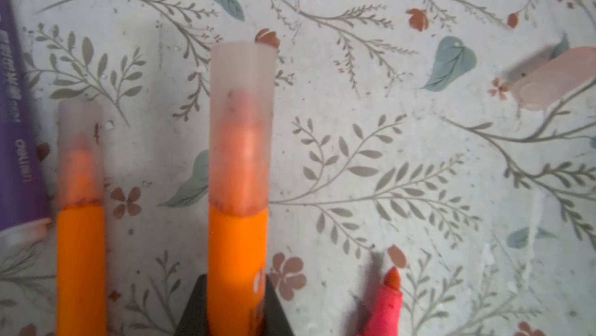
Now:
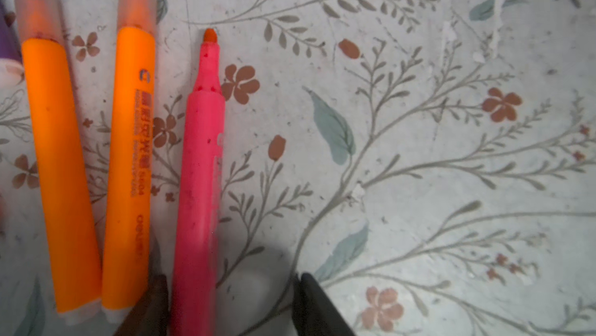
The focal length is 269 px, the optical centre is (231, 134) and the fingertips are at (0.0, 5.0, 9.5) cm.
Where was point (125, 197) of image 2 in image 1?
out of view
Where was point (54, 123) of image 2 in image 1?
[86, 319]
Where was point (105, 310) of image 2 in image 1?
out of view
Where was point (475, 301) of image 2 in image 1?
out of view
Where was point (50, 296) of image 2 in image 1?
out of view
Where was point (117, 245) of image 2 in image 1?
out of view
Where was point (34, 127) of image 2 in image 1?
[60, 319]
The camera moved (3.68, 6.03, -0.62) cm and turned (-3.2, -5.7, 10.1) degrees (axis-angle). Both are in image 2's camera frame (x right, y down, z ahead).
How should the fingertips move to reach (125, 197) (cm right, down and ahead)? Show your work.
Match in image 1: out of view, so can't triangulate
Estimated depth ≈ 9.4 cm
Right of the camera ≈ -3.7 cm
Down from the camera ≈ 2.0 cm
From the fingertips = (right, down, depth) − fingertips = (-3.7, 2.0, 9.4) − (0.0, 5.0, 9.5) = (-3.7, -3.0, -0.1) cm
Between the fingers? no
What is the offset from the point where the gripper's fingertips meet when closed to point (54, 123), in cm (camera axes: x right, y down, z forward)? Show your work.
Match in image 1: (86, 319)
Lens distortion: small
With the camera's turn undone = (86, 319) rotated by (3.2, 5.7, -10.1) degrees = (153, 309)
Shift in y = 309 − 123 = 186 px
Pixels from centre = 309 − 134 = 175 px
Depth = (focal length × move down − pixels from centre × move ahead) ÷ shift = (269 × 6.03 − 175 × (-0.62)) ÷ 186 = (1622.07 − (-108.5)) ÷ 186 = 1730.57 ÷ 186 = 9.3 cm
Right of the camera = (x − centre x) × depth ÷ focal length = (54 − 231) × 9.3 ÷ 269 = -6.1 cm
Down from the camera = (y − centre y) × depth ÷ focal length = (123 − 134) × 9.3 ÷ 269 = -0.4 cm
From the fingertips = (right, down, depth) − fingertips = (-6.1, -0.4, 9.3) − (0.0, 5.0, 9.5) = (-6.1, -5.4, -0.2) cm
Between the fingers? no
